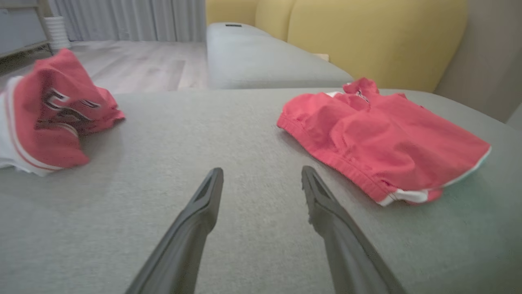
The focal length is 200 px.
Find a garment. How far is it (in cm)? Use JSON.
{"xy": [379, 135], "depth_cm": 24.2}
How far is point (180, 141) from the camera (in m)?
0.279
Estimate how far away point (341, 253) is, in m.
0.063
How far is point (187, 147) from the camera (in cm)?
27.0
